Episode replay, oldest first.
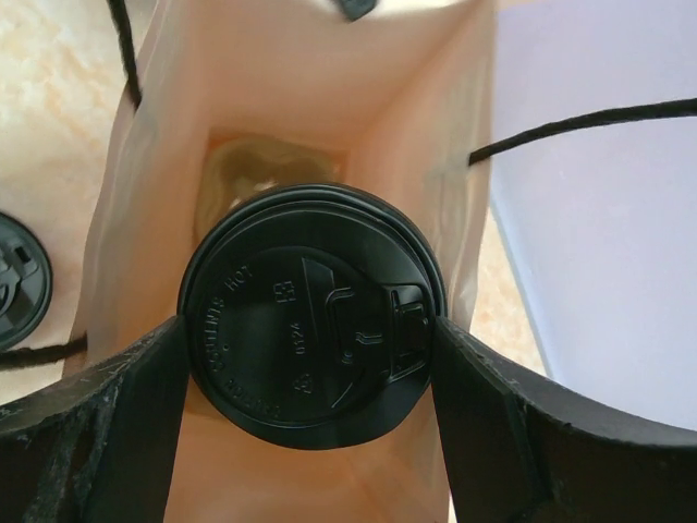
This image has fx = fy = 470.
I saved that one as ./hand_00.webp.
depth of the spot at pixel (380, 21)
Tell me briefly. Maybe 202 mm.
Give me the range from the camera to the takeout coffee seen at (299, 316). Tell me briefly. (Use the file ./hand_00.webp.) 140 mm.
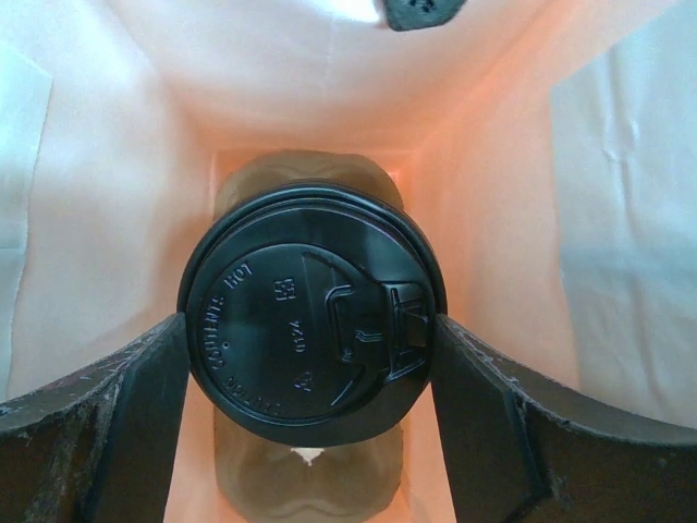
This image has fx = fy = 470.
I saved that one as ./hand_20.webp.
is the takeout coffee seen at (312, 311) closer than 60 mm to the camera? no
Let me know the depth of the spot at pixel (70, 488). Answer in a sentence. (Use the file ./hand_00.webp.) I'd estimate 70 mm.
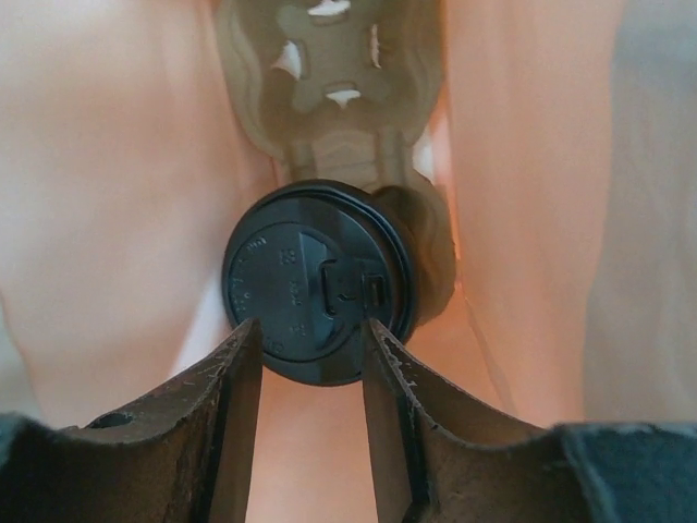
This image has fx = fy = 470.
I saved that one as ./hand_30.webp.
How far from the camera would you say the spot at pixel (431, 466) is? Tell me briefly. About 61 mm.
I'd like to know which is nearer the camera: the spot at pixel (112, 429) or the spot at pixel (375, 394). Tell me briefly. Going with the spot at pixel (112, 429).
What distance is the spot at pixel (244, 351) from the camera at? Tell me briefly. Somewhere near 114 mm.
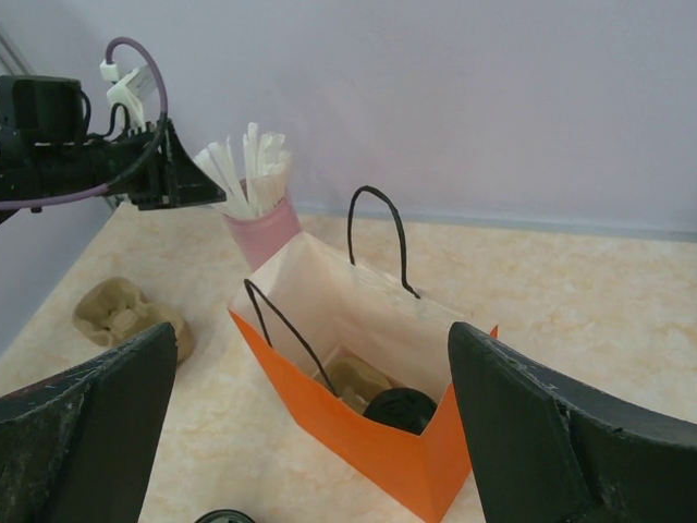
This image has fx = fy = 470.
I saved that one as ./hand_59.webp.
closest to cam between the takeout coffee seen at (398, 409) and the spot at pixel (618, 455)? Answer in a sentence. That's the spot at pixel (618, 455).
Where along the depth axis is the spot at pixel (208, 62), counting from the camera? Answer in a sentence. Its depth is about 730 mm.
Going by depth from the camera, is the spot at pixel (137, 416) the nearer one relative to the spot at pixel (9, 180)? yes
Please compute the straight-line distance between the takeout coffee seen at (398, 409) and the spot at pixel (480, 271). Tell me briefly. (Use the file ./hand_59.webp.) Estimated: 322 mm.
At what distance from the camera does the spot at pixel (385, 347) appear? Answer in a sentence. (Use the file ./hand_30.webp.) It's about 115 mm away.
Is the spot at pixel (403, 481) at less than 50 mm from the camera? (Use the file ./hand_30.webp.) no
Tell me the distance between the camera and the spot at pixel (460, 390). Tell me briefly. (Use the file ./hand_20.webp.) 118 mm.
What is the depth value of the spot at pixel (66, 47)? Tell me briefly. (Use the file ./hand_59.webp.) Estimated at 780 mm.
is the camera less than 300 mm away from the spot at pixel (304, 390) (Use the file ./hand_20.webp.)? yes
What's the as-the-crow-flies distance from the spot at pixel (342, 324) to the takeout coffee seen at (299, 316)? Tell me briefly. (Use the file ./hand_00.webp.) 13 mm or so.
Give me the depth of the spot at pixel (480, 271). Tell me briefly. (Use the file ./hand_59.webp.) Roughly 732 mm.
